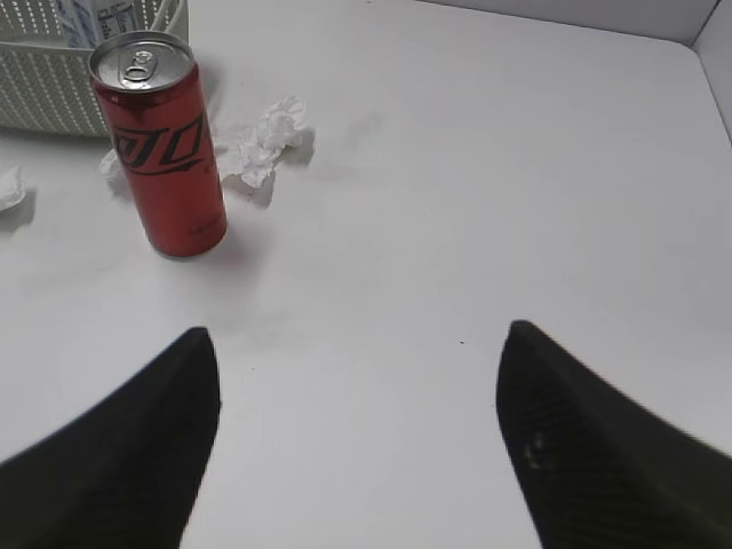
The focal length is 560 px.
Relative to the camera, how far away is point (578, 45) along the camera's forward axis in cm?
61.6

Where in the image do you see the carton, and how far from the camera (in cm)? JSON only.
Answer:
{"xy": [109, 17], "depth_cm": 45.8}

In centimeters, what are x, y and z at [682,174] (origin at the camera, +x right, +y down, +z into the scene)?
(27.3, -6.9, 49.2)

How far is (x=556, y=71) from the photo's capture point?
1.902 ft

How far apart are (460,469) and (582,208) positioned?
24.2cm

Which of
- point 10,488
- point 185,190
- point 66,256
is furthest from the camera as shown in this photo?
point 66,256

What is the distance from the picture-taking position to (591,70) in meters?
0.587

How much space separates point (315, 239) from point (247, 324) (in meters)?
0.084

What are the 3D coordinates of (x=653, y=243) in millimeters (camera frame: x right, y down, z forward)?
(221, -8, 437)

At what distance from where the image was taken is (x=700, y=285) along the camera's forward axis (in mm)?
414

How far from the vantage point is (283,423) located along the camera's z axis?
12.75 inches

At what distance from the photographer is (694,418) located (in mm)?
347

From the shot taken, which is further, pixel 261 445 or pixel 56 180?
pixel 56 180

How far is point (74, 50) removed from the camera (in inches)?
15.04

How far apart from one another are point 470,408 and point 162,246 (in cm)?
22.8

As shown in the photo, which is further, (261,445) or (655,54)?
(655,54)

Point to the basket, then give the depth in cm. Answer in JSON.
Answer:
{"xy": [70, 86], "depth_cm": 40.6}

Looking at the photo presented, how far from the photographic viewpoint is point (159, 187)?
33.6 centimetres

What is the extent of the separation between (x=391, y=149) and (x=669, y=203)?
23.4cm
